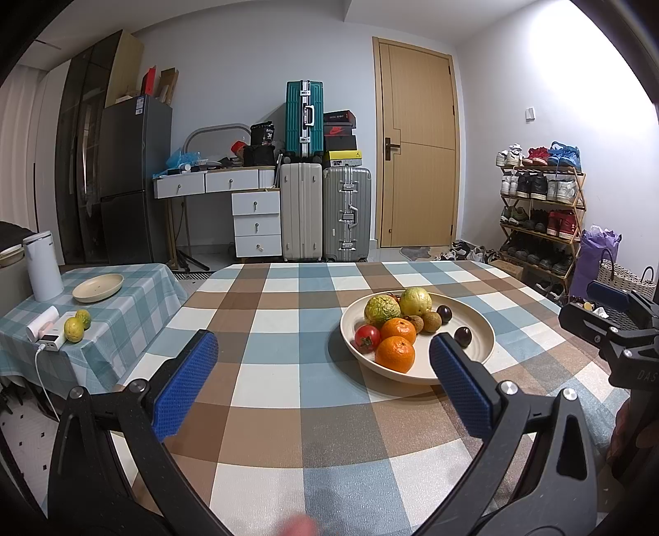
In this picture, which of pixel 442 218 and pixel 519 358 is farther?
pixel 442 218

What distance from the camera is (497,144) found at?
201.1 centimetres

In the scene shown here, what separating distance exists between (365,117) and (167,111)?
203.7 cm

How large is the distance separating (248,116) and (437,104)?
2.147 meters

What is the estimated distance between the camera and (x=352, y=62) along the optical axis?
2.107 m

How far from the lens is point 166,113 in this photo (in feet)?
5.999

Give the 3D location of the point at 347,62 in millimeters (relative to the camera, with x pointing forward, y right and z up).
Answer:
(2101, 260, 2087)

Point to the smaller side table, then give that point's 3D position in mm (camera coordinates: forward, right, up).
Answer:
(124,305), at (561, -575, -136)

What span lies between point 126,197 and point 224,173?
959mm

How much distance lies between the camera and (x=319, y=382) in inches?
9.75

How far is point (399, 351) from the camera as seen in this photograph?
0.770 ft

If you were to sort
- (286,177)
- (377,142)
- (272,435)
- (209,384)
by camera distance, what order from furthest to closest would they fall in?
(377,142)
(286,177)
(209,384)
(272,435)

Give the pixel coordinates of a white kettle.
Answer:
(41, 266)

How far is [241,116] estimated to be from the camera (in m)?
2.135

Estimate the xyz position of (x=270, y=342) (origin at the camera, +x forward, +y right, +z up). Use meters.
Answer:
(0.315, -0.068, -0.109)

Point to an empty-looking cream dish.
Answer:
(98, 287)

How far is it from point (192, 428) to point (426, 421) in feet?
0.711

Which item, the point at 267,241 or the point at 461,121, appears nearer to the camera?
the point at 267,241

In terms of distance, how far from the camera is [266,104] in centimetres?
213.3

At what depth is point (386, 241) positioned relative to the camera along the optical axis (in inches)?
109.25

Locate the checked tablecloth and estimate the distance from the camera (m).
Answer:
[264,384], 0.241 m
